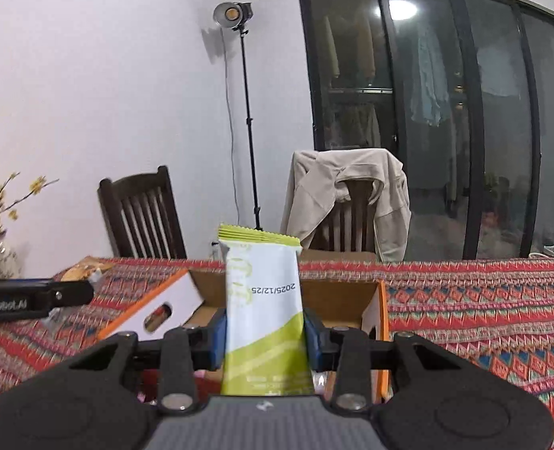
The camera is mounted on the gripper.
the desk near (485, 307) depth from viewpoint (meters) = 0.41
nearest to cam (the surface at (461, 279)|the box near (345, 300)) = box near (345, 300)
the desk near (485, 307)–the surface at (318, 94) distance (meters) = 1.77
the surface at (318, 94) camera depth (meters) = 1.85
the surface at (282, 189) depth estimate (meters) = 1.89
